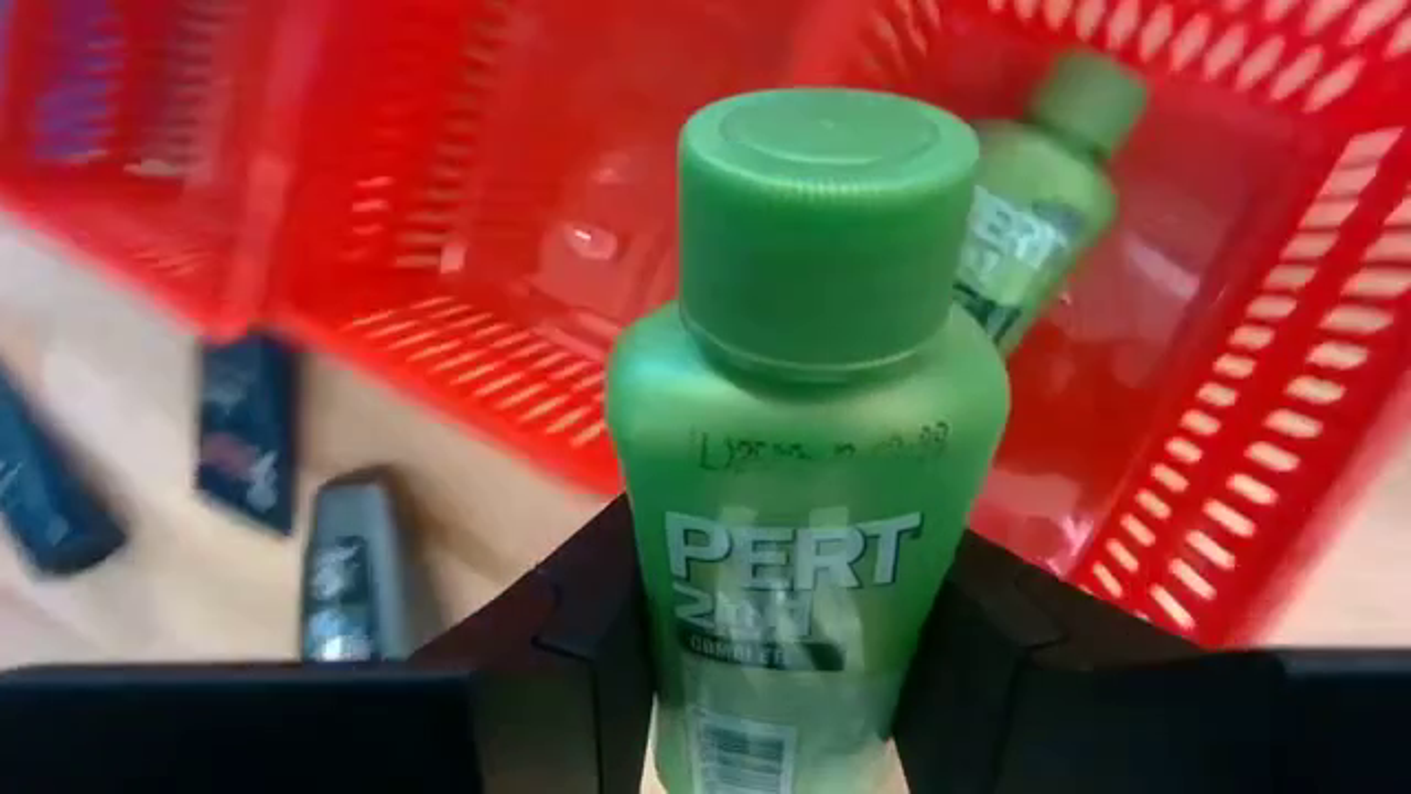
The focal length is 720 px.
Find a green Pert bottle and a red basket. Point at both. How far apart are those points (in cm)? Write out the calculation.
Green Pert bottle: at (814, 420), depth ≈ 5.8 cm
Red basket: at (1235, 464), depth ≈ 14.3 cm
Offset across the image ≈ 9.9 cm
Depth offset = 14.3 - 5.8 = 8.5 cm
Straight-line distance = sqrt(offset across the image^2 + depth offset^2) = sqrt(9.9^2 + 8.5^2) = 13.0 cm
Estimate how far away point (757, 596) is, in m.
0.068
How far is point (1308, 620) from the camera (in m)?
0.174
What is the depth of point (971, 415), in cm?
6.1
